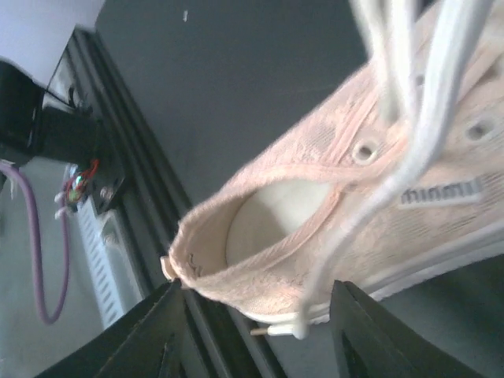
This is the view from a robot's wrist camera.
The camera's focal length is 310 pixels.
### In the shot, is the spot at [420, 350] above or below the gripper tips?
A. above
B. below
B

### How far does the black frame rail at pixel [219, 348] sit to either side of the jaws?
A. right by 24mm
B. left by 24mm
B

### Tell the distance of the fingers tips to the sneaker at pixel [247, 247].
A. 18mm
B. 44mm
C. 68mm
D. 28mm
C

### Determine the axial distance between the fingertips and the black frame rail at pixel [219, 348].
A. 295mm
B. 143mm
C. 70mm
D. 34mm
C

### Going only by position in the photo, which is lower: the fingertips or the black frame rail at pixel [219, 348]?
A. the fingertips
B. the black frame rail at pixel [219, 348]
B

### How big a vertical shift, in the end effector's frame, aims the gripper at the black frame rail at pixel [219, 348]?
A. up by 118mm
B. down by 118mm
B

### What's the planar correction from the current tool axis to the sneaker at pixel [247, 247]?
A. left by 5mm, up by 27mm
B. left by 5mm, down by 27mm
B

